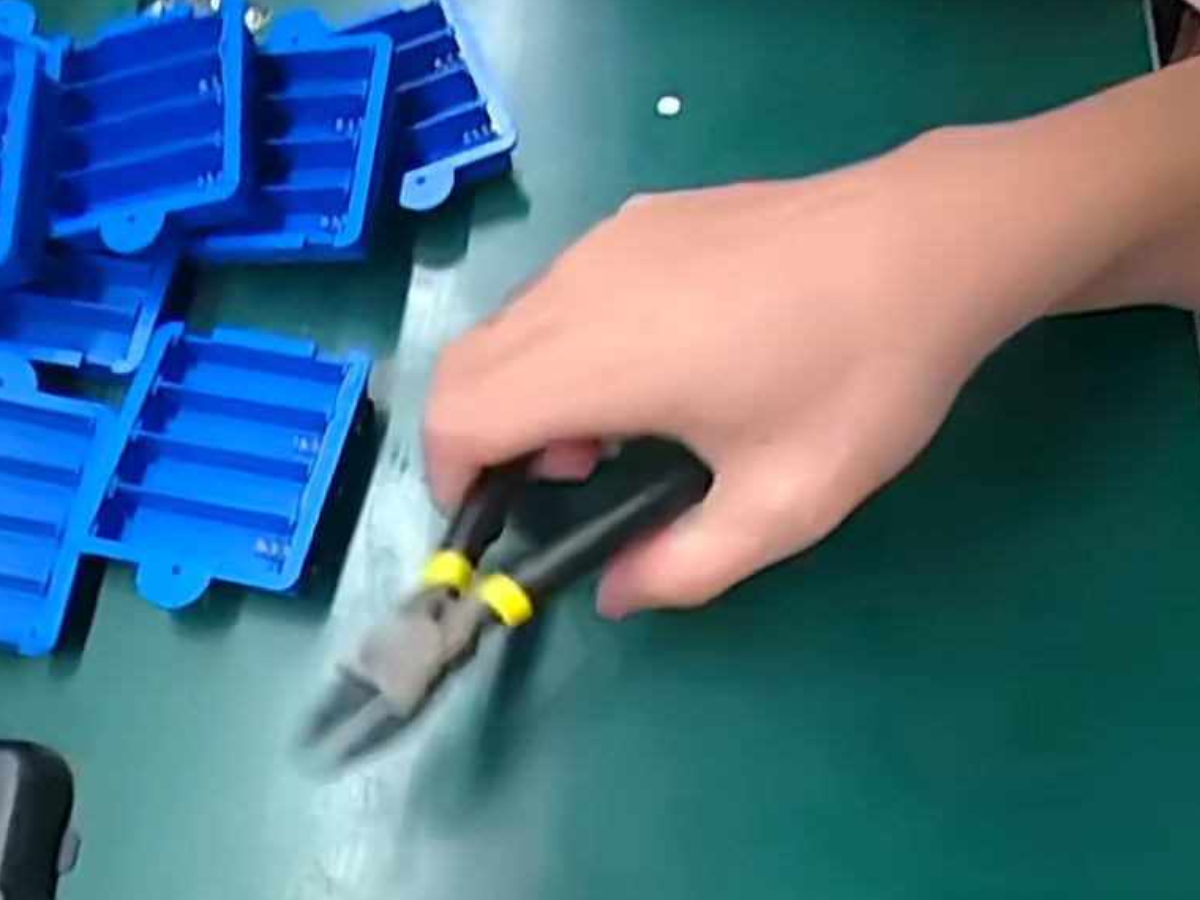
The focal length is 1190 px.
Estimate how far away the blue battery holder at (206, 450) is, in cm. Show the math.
Edge pixels: (261, 333), (165, 609)
Physical size ≈ 8.0 cm
Apparent size = √((261 - 165)² + (609 - 333)²) = 292 px
Depth = focal length × physical size / apparent size = 1190 × 8.0 / 292 = 32.6 cm
